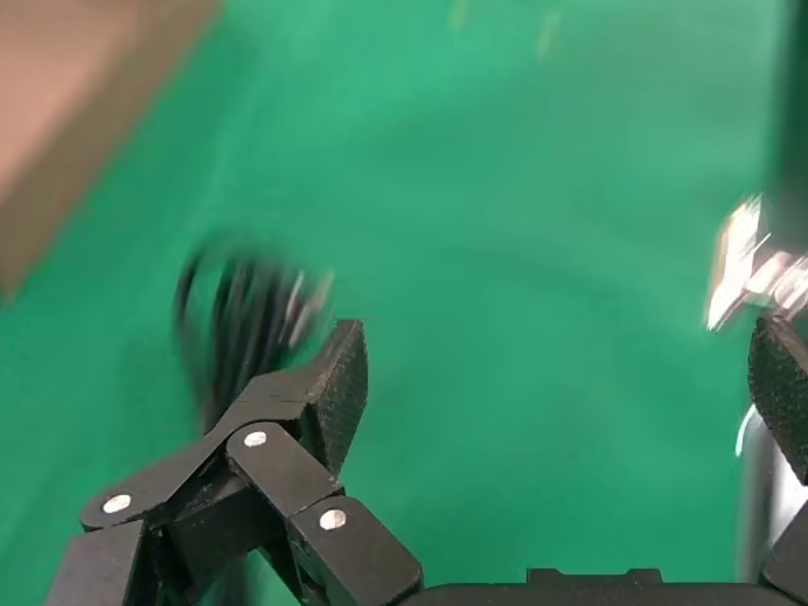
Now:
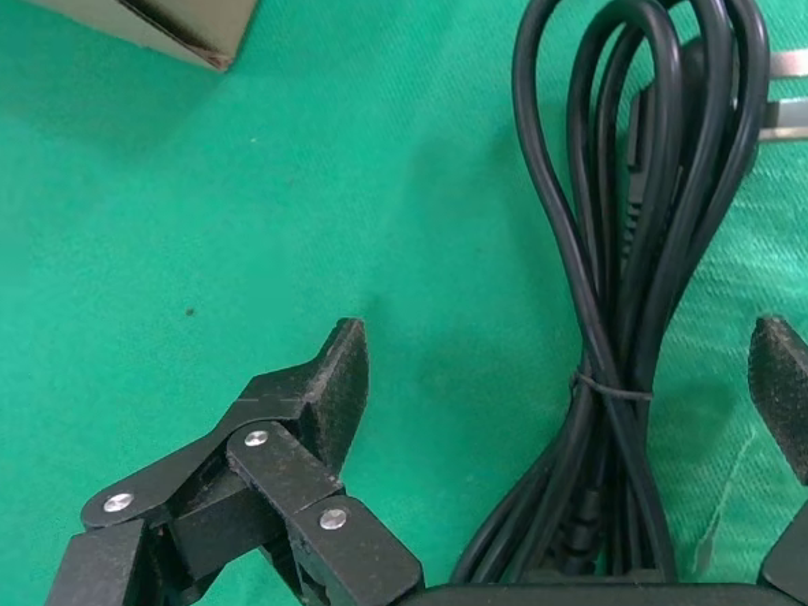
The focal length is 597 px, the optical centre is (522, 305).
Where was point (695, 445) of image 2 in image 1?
hidden
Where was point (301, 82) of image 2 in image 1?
[86, 183]
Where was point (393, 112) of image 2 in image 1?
[147, 200]
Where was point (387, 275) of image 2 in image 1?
[137, 297]
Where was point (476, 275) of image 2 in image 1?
[196, 294]
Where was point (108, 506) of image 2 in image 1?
on the gripper
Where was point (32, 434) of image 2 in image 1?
out of view
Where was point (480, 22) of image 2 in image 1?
[206, 149]
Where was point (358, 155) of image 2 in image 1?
[122, 225]
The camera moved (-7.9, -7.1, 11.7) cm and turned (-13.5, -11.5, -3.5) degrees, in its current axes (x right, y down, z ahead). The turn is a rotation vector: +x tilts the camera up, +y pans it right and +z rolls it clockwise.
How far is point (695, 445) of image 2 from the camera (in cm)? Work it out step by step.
Same point in image 1: hidden, so can't triangulate
Depth by eye: about 16.7 cm
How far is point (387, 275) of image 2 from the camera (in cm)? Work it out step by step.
Same point in image 1: (137, 297)
Lens distortion: small
With the camera's turn undone = (137, 297) rotated by (13.5, 11.5, 3.5) degrees = (285, 142)
Shift in y = 142 - 275 = -133 px
Pixels from centre = 142 - 305 = -163 px
Depth = (focal length * move down - pixels from centre * move ahead) / shift = (597 * (-7.1) - (-163) * 11.7) / (-133) = (-4238.7 - (-1907.1)) / (-133) = -2331.6 / (-133) = 17.5 cm
